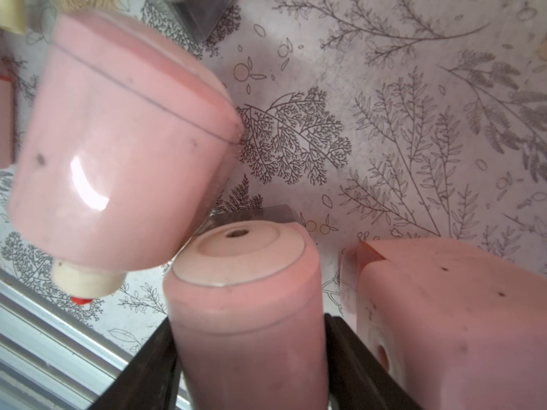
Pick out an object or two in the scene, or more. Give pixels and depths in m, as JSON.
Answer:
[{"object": "boxier pink sharpener", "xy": [458, 320], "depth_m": 0.082}, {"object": "tilted pink sharpener", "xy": [120, 142], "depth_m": 0.052}]

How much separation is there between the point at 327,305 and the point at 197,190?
5.05 inches

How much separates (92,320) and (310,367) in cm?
16.9

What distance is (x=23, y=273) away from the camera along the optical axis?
14.7 cm

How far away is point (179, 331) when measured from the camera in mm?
67

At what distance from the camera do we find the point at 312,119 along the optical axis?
138 millimetres

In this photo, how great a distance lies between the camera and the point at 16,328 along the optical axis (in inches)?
6.02

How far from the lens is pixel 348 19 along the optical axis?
129 millimetres

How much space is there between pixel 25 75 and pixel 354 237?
22.5 centimetres

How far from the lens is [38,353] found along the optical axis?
15.8 centimetres

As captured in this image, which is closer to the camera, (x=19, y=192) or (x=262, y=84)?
(x=19, y=192)

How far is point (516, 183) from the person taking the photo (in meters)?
0.15

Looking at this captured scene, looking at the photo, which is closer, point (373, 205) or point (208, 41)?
point (208, 41)

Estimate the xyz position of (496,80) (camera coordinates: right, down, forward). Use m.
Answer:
(0.122, -0.064, 0.140)

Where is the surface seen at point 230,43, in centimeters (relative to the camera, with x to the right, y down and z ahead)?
(-2.5, -8.6, 12.8)

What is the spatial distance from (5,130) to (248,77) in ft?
0.49

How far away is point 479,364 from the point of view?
0.08 metres

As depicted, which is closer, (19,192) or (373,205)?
(19,192)
